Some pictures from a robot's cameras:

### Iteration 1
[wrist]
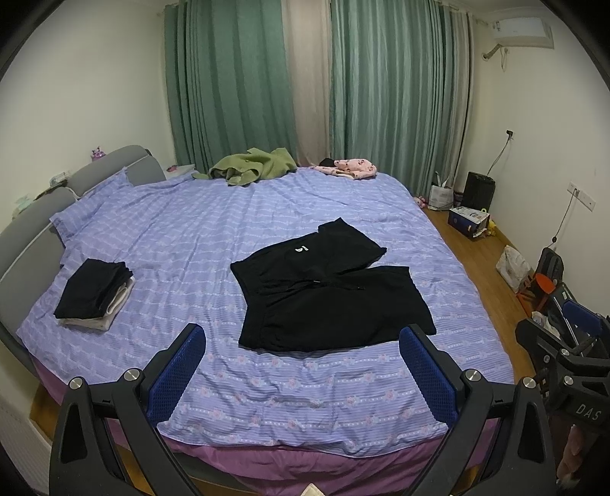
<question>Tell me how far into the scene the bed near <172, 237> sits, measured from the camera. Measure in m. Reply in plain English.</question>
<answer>About 0.90 meters from the camera.</answer>
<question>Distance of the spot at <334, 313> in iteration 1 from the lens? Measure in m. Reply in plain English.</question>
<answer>Depth: 0.59 meters.</answer>

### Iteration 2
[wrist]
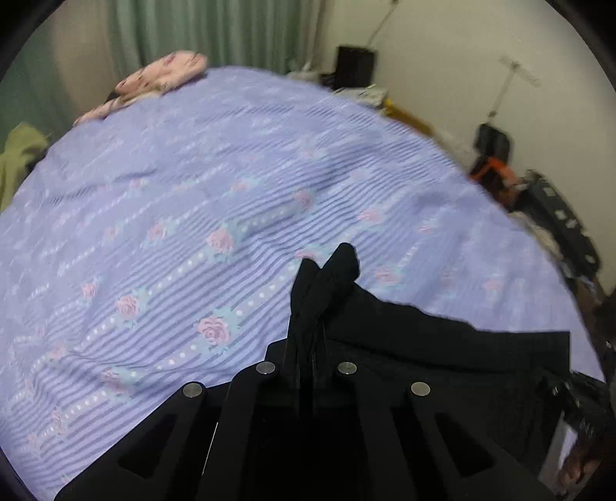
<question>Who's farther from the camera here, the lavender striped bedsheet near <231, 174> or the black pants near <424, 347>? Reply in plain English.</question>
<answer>the lavender striped bedsheet</answer>
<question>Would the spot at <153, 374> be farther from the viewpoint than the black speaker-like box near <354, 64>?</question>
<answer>Nope</answer>
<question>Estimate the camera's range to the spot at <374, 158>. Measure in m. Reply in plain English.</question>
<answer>It's 0.27 meters away.</answer>
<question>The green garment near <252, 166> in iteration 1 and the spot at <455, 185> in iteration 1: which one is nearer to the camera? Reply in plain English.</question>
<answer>The green garment near <252, 166> in iteration 1.</answer>
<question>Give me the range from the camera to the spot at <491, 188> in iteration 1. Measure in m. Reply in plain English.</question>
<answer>1.83 meters.</answer>
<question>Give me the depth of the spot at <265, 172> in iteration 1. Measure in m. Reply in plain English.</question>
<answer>Maybe 1.42 meters.</answer>
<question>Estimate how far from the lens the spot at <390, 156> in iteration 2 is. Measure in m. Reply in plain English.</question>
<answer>Roughly 0.28 meters.</answer>
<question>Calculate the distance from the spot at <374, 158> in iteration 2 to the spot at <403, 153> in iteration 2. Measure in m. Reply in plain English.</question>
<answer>0.07 meters</answer>
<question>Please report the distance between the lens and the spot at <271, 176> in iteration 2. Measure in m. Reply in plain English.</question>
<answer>0.22 meters or so.</answer>
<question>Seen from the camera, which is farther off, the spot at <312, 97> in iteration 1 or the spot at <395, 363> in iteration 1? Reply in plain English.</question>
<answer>The spot at <312, 97> in iteration 1 is the more distant one.</answer>
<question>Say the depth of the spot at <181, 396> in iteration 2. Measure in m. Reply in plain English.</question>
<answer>Around 0.06 meters.</answer>
